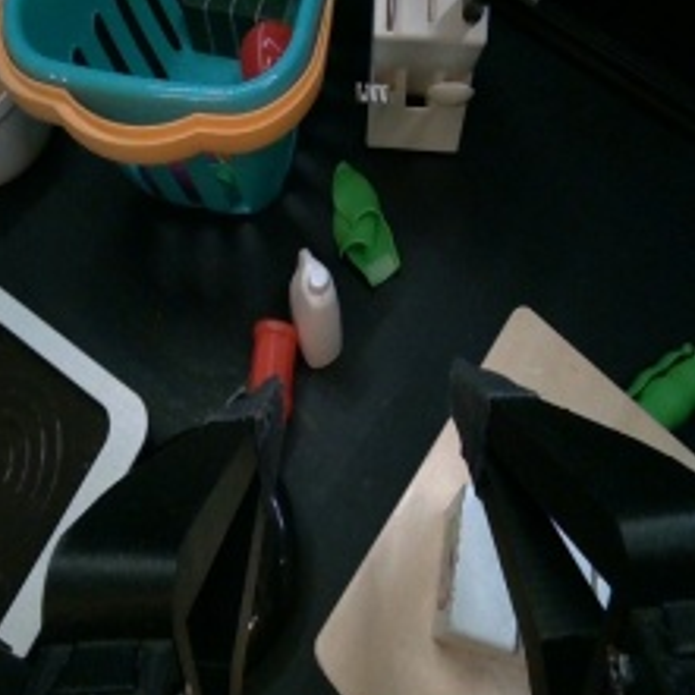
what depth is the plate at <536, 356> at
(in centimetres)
around 28 cm
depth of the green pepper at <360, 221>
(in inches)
around 15 in
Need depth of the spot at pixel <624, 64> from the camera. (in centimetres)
around 45 cm
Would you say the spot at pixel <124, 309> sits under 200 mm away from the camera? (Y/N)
N
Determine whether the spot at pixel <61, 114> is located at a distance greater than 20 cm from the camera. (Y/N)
Y
